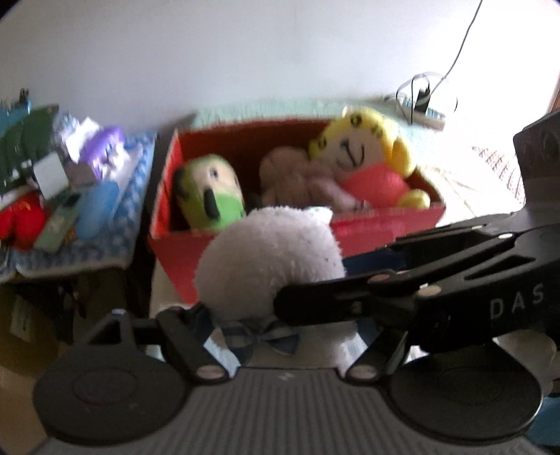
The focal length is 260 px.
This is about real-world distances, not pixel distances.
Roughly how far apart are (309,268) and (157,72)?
698 millimetres

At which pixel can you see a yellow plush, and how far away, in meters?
[367, 157], 0.278 meters

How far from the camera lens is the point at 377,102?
70.6cm

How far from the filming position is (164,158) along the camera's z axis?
2.368 ft

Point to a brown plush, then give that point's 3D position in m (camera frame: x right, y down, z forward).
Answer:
[291, 178], at (0.003, -0.063, 0.298)

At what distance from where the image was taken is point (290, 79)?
24.45 inches

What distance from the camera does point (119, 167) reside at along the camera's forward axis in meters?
0.462

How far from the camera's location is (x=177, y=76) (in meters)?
0.547

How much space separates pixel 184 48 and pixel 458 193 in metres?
0.722

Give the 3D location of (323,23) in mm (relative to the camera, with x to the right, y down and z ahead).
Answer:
(90, -534, 503)

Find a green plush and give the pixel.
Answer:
(213, 192)

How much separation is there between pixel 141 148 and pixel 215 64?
28.3 cm

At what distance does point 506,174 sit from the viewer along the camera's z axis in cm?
76.2

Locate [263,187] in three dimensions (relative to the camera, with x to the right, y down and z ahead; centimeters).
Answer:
(-3.2, -5.7, 32.6)

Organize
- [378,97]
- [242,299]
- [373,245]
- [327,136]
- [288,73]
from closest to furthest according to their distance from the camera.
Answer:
[242,299], [373,245], [327,136], [288,73], [378,97]

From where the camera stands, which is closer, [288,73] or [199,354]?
[199,354]

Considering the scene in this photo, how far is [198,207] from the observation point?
24.6 centimetres

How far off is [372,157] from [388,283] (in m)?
0.234

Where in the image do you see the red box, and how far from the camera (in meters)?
(385, 227), 0.236 meters

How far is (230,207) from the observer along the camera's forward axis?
25.7 cm

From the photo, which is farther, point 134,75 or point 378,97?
point 378,97
